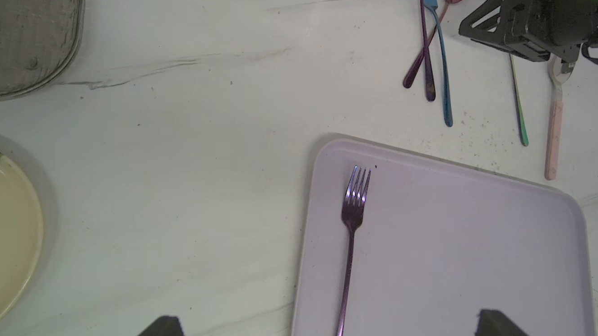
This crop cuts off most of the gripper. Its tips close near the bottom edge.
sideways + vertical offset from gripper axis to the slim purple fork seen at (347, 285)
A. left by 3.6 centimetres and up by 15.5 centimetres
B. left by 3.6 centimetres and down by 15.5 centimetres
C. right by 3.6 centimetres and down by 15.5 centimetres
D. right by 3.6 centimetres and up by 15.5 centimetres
C
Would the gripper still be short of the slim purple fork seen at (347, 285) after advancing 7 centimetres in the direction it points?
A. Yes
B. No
A
